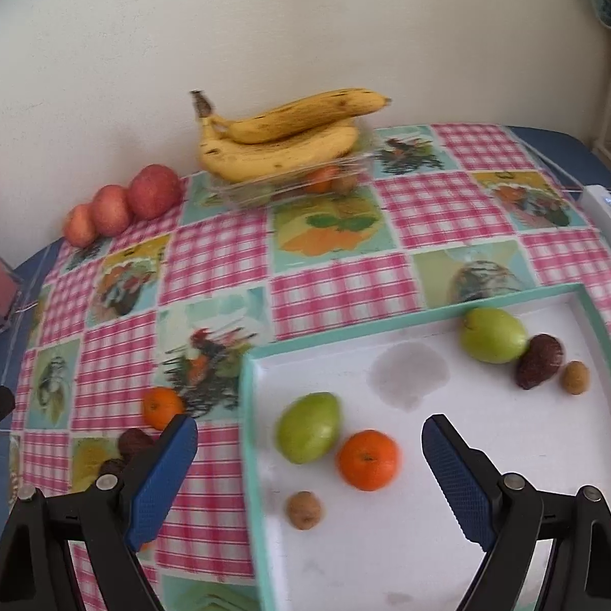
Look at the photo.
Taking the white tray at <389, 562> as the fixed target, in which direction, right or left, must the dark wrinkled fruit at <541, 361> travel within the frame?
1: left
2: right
1

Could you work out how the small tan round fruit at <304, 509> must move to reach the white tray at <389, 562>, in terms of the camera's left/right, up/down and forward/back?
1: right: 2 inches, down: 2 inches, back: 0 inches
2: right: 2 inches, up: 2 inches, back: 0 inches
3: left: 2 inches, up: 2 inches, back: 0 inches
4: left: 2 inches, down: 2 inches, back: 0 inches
1

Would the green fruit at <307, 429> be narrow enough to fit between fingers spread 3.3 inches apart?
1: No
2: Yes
2

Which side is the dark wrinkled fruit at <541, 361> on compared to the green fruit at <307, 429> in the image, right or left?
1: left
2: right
2

